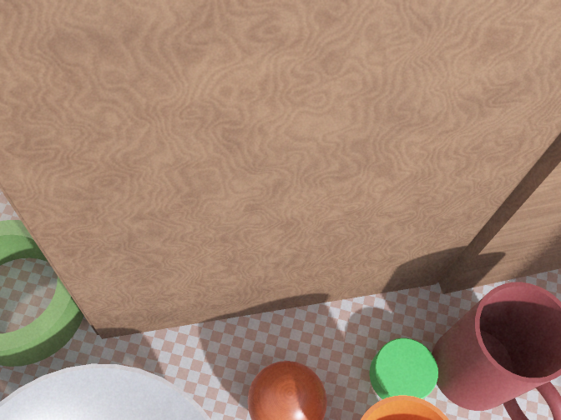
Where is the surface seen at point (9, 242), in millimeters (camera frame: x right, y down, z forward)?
(-207, 25, 521)

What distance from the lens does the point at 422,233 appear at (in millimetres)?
452

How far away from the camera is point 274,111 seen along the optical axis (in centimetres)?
28.4

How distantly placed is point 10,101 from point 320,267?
27.4cm

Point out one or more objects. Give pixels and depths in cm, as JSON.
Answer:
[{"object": "ball", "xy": [286, 393], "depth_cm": 46.5}, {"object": "cylinder", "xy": [403, 369], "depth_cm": 51.1}]

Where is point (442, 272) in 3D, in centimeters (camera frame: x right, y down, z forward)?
(12.7, 4.9, 54.1)

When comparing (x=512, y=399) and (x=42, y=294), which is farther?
(x=42, y=294)

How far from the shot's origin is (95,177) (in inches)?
11.99

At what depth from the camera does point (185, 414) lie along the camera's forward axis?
472mm

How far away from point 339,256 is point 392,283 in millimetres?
99

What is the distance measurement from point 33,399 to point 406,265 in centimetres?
28.0

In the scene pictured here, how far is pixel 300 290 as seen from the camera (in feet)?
1.681

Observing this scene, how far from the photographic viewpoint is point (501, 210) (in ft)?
1.431

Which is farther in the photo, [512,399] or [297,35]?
[512,399]

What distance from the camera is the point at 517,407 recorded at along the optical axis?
499mm

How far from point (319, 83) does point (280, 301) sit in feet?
0.926

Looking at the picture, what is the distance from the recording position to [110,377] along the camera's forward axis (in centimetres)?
47.4

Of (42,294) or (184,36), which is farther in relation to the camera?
(42,294)
